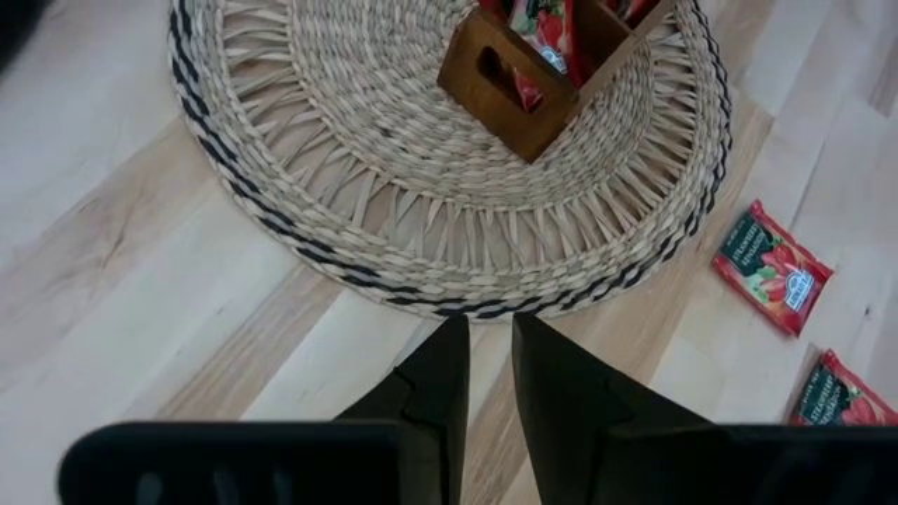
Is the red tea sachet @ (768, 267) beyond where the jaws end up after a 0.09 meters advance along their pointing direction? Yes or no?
Yes
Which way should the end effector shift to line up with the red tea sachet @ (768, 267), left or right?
Right
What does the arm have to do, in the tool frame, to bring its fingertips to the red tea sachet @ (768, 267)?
Right: 0.202 meters; down: 0.054 meters; forward: 0.187 meters
